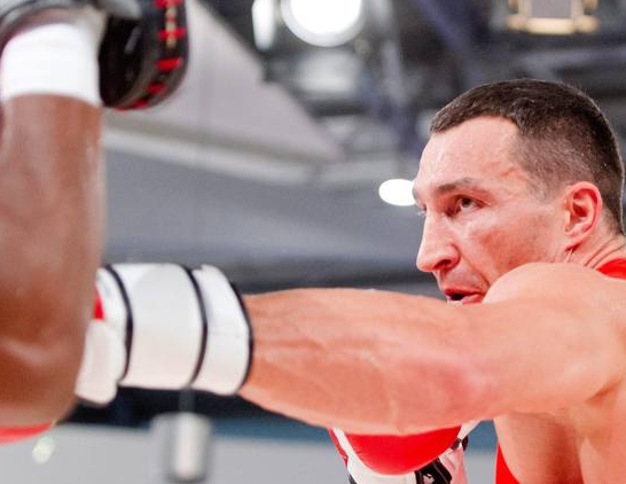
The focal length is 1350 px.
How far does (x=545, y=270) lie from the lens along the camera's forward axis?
1.86 metres

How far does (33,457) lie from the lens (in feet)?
34.4

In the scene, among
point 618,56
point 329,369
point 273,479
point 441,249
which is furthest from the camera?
point 273,479

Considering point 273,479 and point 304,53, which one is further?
point 273,479

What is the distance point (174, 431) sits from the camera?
924cm

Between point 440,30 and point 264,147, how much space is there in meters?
2.37

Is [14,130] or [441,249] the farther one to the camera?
[441,249]

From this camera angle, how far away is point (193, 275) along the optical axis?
1555 mm

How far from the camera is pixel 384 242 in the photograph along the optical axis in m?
11.1

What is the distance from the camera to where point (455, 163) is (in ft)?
7.23

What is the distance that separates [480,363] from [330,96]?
6388mm

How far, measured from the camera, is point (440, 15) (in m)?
8.32

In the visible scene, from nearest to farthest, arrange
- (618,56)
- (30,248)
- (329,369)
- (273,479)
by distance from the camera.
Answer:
1. (30,248)
2. (329,369)
3. (618,56)
4. (273,479)

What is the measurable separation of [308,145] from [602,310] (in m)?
8.59

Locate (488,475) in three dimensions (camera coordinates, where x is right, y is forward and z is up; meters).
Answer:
(1.35, 10.42, -1.79)

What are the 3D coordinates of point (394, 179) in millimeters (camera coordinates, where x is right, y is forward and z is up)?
(621, 10234, 474)

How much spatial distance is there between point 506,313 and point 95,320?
0.54 metres

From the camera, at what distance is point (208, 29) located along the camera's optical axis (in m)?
8.95

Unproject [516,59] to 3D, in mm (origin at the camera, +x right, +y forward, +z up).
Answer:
(1304, 8675, 1173)

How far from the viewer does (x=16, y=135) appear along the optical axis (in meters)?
1.34

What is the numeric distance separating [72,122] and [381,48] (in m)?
6.24

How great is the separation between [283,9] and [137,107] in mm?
5242

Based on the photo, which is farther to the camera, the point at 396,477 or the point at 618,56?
the point at 618,56
